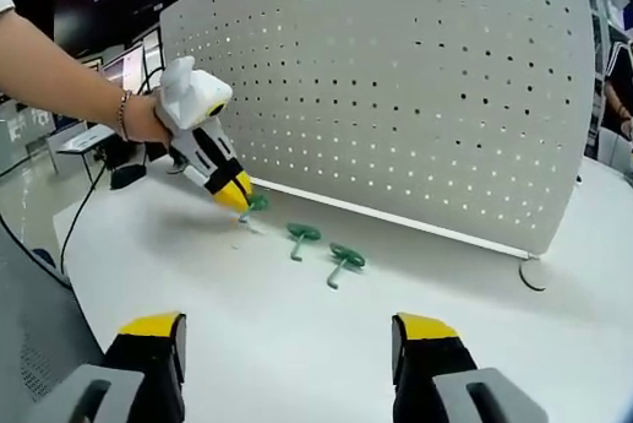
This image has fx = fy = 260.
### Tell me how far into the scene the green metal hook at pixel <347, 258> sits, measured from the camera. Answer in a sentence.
Measured from the camera, the green metal hook at pixel <347, 258> is 272 mm away.

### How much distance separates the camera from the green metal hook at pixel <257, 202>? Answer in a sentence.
The green metal hook at pixel <257, 202> appears at a camera distance of 331 mm.

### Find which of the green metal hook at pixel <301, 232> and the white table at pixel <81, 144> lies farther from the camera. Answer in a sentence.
Of the green metal hook at pixel <301, 232> and the white table at pixel <81, 144>, the one with the larger depth is the white table.

